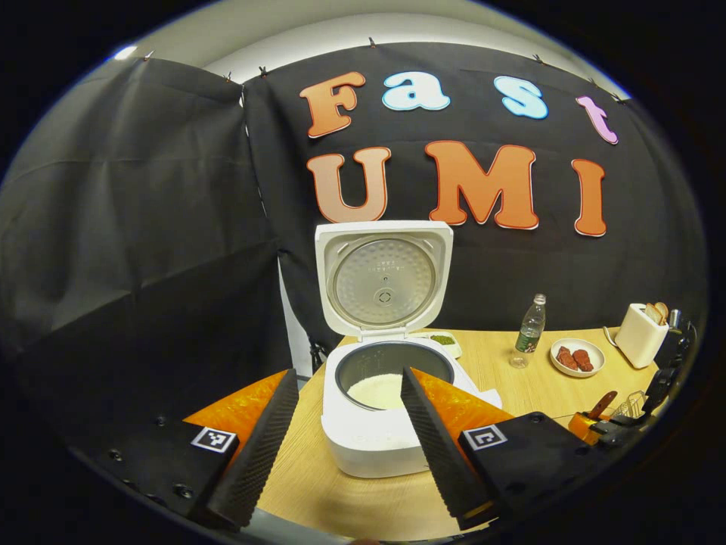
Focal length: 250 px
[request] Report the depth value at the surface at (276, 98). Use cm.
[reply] 78.0 cm
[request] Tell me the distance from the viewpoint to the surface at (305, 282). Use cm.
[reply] 106.4 cm
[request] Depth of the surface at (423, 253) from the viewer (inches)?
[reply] 16.0 in
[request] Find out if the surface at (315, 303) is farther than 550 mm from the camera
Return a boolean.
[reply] true
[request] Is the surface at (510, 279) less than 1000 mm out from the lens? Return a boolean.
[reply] true
